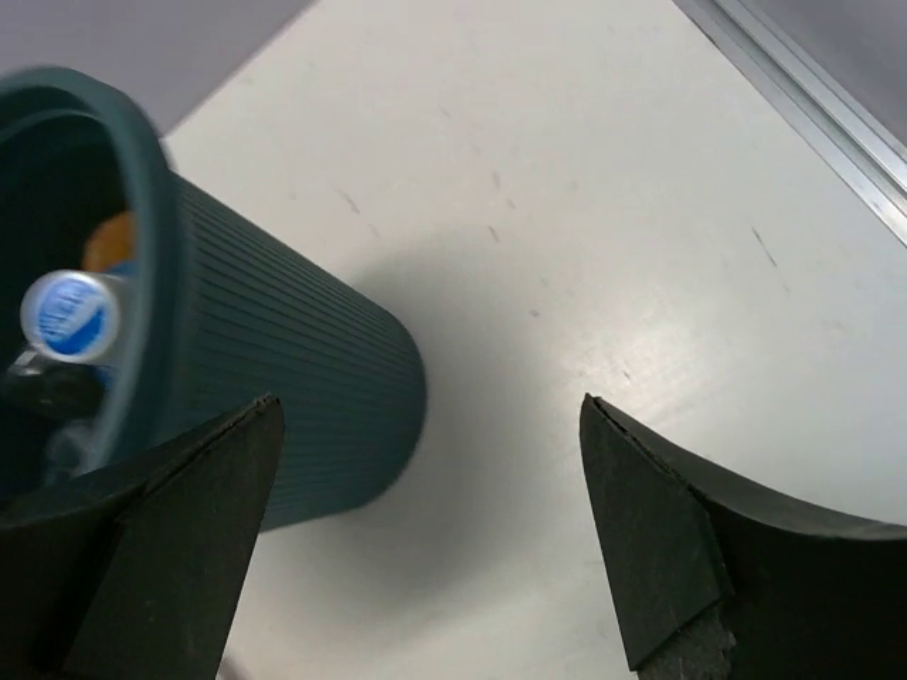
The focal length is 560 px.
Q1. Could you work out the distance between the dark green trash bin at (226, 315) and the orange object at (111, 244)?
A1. 0.141 m

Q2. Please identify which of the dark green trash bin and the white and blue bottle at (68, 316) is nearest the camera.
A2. The white and blue bottle

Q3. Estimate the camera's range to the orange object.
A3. 0.296 m

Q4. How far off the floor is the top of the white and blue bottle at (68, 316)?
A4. 0.254 m

